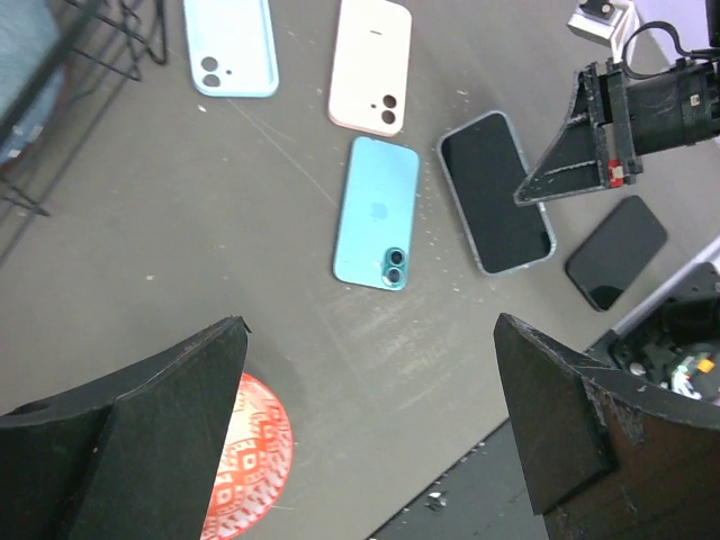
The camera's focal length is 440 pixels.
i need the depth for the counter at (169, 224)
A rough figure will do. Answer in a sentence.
In this image, the depth of the counter at (169, 224) is roughly 373 millimeters.
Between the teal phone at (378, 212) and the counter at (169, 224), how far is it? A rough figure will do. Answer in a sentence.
The counter at (169, 224) and the teal phone at (378, 212) are 188 millimeters apart.
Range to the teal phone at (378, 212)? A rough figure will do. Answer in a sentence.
The picture puts the teal phone at (378, 212) at a depth of 424 millimeters.
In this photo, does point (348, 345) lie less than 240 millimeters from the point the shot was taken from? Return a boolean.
False
